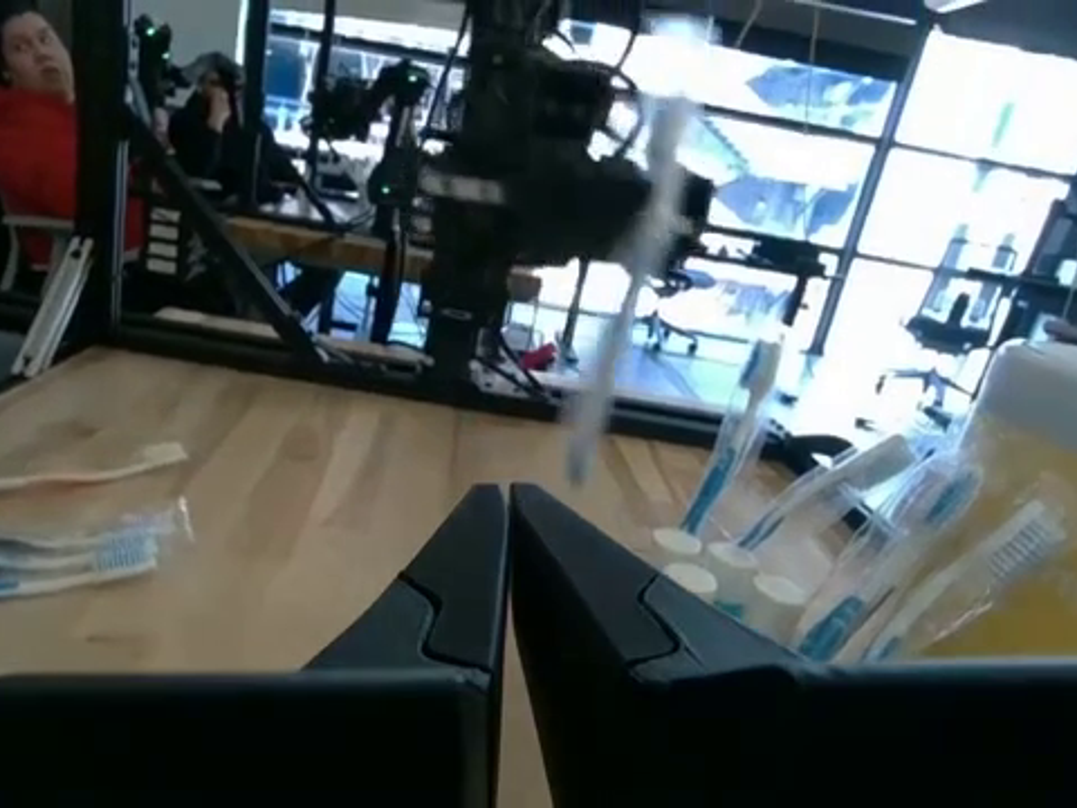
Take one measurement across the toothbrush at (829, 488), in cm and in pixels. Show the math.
Physical span ≈ 8.3 cm
Edge pixels: (748, 530), (910, 447)
Span in the image = sqrt((910 - 748)^2 + (530 - 447)^2) = 182 px
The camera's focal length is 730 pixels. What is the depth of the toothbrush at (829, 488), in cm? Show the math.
Depth = focal length * physical span / span in the image = 730 * 8.3 / 182 = 33.3 cm
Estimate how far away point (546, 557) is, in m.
0.08
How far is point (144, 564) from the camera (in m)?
0.40
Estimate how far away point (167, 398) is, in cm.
63.1
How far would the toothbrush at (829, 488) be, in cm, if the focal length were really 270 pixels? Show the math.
Depth = focal length * physical span / span in the image = 270 * 8.3 / 182 = 12.3 cm
